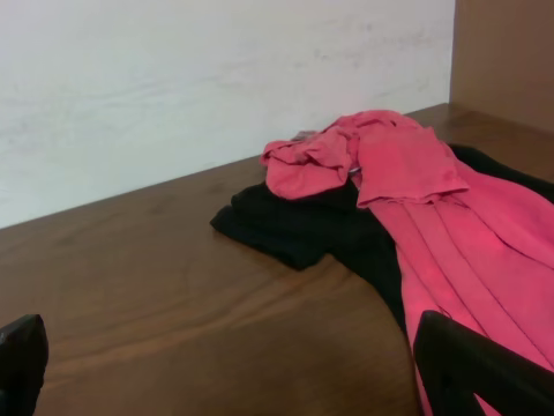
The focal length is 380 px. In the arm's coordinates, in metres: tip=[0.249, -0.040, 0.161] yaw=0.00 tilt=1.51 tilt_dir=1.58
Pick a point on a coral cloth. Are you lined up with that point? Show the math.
Coral cloth: pixel (499, 258)
Going straight down, the gripper lands: below the picture
Gap right in the picture ≈ 0.191 m
Gap up in the picture ≈ 0.179 m
Picture right, in the arm's axes = (cos(yaw), sin(yaw)) = (cos(0.00), sin(0.00)) = (1.000, 0.000)
Picture up, in the arm's axes = (-sin(yaw), cos(yaw)) = (0.000, 1.000)
Move = gap right × picture right + gap up × picture up = 0.191 × (1.000, 0.000) + 0.179 × (0.000, 1.000) = (0.191, 0.179) m
Goal = tip + move = (0.249, -0.040) + (0.191, 0.179) = (0.440, 0.139) m
Distance to move = √(0.191² + 0.179²) = 0.262 m
Lined up (within 0.02 m)? 0.262 ≥ 0.02, so no
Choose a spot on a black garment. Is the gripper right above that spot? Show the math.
Black garment: pixel (314, 225)
Going straight down, the gripper lands: below the picture
Gap right in the picture ≈ 0.060 m
Gap up in the picture ≈ 0.276 m
Picture right, in the arm's axes = (cos(yaw), sin(yaw)) = (cos(0.00), sin(0.00)) = (1.000, 0.000)
Picture up, in the arm's axes = (-sin(yaw), cos(yaw)) = (0.000, 1.000)
Move = gap right × picture right + gap up × picture up = 0.060 × (1.000, 0.000) + 0.276 × (0.000, 1.000) = (0.060, 0.276) m
Goal = tip + move = (0.249, -0.040) + (0.060, 0.276) = (0.309, 0.236) m
Distance to move = √(0.060² + 0.276²) = 0.282 m
Lined up (within 0.02 m)? 0.282 ≥ 0.02, so no
